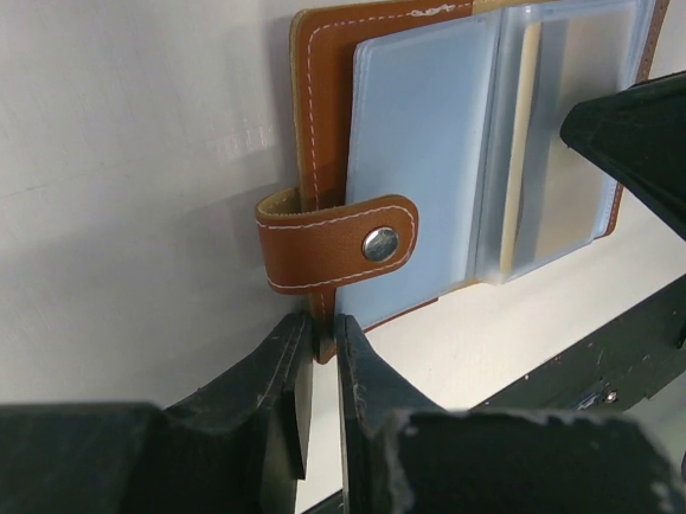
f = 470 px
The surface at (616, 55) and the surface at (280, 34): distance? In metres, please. 0.121 m
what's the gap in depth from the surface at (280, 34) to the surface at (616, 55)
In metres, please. 0.051 m
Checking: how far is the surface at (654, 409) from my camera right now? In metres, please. 0.416 m
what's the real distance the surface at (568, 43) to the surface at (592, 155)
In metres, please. 0.036 m
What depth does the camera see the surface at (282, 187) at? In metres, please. 0.126 m
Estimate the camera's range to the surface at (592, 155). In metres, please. 0.145 m
